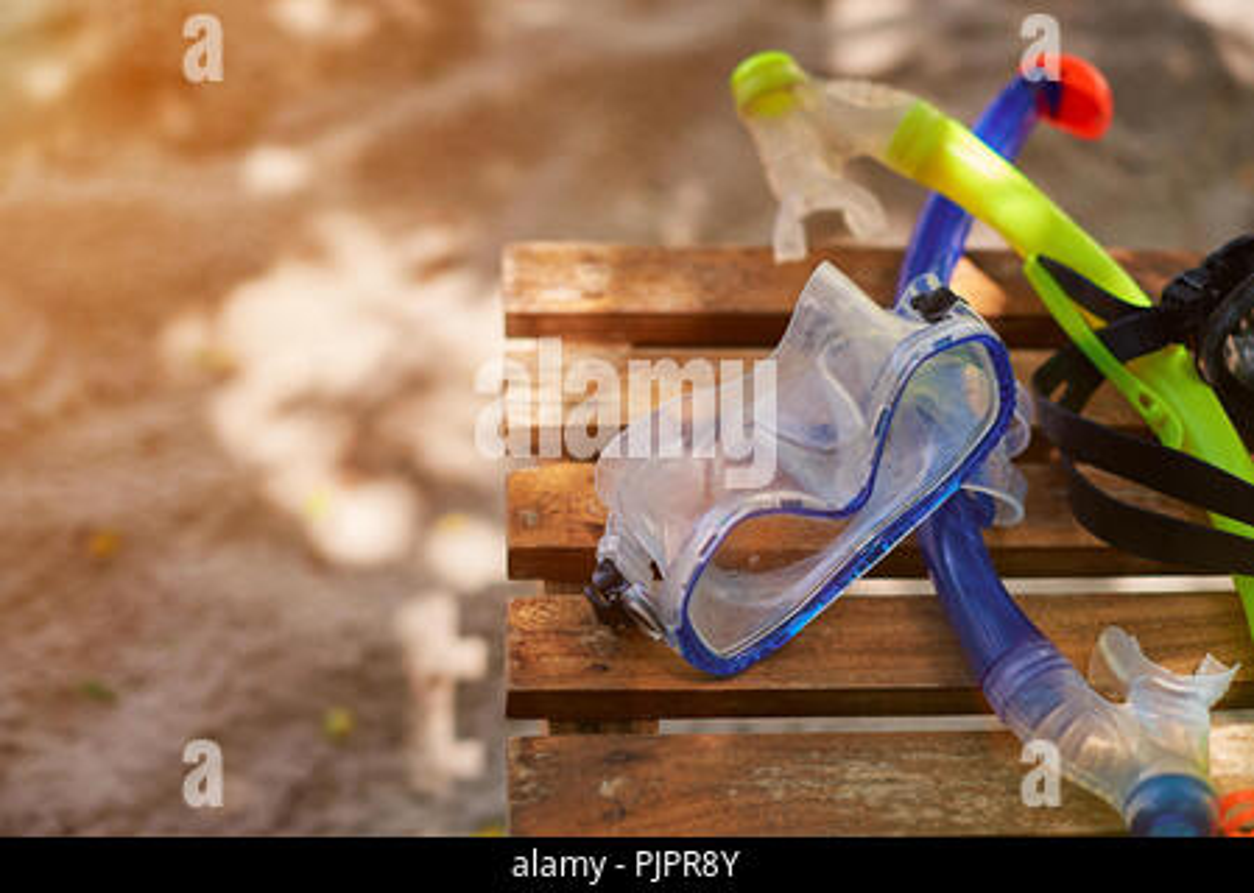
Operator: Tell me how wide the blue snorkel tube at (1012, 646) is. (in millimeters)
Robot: about 102 millimeters
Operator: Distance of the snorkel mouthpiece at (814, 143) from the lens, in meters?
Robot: about 1.01 meters
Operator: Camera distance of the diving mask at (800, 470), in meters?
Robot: about 0.85 meters
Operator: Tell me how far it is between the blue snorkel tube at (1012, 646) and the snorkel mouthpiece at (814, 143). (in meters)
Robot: about 0.29 meters
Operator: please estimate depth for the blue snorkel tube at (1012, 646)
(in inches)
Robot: about 33 inches
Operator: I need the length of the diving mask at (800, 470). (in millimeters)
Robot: about 192 millimeters
